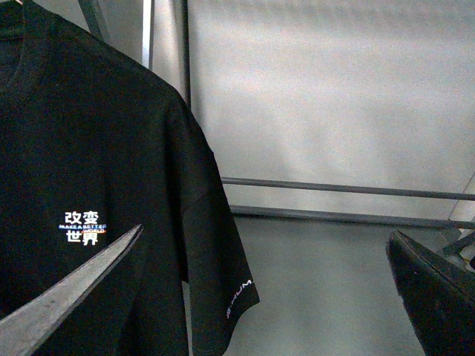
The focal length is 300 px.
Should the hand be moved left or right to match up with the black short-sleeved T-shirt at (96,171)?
From what I can see, left.
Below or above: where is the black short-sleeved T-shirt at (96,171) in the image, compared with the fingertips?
The black short-sleeved T-shirt at (96,171) appears above the fingertips in the image.
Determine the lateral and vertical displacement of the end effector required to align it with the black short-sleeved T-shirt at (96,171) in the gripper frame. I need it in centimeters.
Move the gripper 16.0 centimeters to the left and 8.0 centimeters down.
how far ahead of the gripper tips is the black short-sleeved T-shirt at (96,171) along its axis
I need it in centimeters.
19.9 centimeters along the approach axis.
